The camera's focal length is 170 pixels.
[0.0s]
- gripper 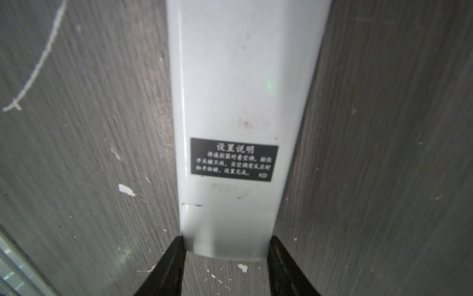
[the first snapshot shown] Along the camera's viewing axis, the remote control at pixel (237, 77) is 5.9 cm out.
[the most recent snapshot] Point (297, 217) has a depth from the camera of 10.8 cm.
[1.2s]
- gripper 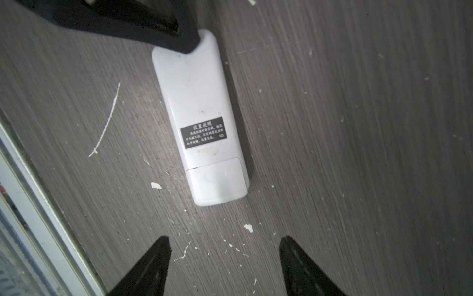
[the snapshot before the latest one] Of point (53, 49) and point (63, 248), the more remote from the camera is point (63, 248).
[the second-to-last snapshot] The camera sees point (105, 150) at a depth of 9.5 cm.
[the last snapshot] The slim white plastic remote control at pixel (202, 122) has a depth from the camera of 13.7 cm.
